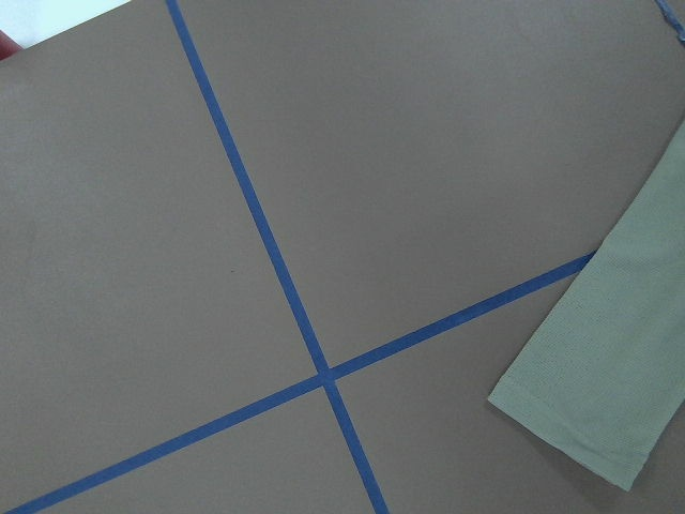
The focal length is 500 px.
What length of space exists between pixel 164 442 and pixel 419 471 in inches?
8.16

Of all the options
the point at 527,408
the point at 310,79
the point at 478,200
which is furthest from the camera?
the point at 310,79

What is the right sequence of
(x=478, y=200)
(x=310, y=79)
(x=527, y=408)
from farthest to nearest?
(x=310, y=79)
(x=478, y=200)
(x=527, y=408)

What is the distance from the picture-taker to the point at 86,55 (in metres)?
0.472

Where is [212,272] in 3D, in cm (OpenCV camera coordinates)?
(-11.2, 1.1, 42.8)

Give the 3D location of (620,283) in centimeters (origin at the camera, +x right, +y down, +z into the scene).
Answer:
(22.4, 1.9, 40.1)

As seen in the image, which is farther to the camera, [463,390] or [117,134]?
[117,134]

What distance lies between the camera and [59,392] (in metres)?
0.420

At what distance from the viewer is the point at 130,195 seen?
44.5cm

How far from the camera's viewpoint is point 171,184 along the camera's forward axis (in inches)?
17.49

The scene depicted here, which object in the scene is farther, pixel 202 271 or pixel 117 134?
pixel 117 134

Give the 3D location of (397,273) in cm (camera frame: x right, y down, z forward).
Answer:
(4.6, 1.1, 41.6)

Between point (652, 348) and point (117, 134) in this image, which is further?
point (117, 134)

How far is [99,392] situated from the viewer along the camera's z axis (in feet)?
1.371

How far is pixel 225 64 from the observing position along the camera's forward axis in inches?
18.09

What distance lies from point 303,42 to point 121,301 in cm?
28.4

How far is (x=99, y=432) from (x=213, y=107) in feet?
0.974

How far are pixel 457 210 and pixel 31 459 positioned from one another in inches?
16.27

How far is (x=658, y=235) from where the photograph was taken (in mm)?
405

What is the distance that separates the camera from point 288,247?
0.426 metres

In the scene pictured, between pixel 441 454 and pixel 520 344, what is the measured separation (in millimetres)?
108

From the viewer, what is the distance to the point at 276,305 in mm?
419

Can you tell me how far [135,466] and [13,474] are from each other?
0.106 meters
